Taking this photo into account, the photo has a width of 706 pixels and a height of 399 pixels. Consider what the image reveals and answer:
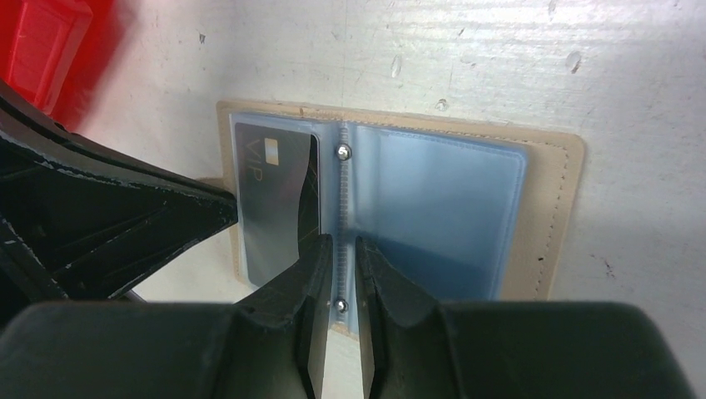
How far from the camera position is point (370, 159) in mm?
138

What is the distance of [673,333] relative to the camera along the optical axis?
98mm

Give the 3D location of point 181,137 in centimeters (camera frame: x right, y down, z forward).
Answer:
(-10.1, -3.7, 21.6)

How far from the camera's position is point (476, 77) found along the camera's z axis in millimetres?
111

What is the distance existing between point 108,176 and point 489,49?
0.14 meters

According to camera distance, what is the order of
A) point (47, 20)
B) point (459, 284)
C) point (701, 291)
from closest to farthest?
1. point (701, 291)
2. point (459, 284)
3. point (47, 20)

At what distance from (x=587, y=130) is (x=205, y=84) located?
174 mm

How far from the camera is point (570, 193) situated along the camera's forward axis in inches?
4.08

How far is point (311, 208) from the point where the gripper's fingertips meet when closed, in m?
0.02

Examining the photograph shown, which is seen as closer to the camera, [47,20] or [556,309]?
[556,309]

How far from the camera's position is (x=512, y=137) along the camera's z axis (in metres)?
0.11

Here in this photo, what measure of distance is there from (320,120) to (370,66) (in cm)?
3.0

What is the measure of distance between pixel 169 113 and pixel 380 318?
0.20 meters

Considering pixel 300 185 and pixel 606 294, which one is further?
pixel 300 185

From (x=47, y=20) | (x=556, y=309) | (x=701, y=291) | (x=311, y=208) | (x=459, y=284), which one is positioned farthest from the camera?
(x=47, y=20)

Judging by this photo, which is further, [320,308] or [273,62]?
[273,62]

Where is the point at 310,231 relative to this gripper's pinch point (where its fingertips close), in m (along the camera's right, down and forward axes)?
(-0.015, -0.004, 0.011)

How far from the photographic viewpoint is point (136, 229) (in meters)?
0.16

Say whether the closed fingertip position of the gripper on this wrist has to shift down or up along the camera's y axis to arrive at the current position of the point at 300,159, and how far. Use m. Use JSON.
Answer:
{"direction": "up", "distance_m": 0.035}

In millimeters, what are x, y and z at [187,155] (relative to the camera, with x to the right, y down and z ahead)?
(-98, -26, 218)

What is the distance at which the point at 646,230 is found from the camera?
95mm

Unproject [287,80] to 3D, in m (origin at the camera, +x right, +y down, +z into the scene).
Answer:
(-0.027, -0.051, 0.156)

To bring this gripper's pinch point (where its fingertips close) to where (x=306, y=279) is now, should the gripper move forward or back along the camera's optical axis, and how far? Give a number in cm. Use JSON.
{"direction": "back", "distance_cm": 5.4}

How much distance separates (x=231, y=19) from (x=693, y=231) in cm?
18.4

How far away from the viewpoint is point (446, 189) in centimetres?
12.2

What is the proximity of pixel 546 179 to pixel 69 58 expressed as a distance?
0.27 m

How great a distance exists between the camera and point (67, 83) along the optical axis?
0.30 meters
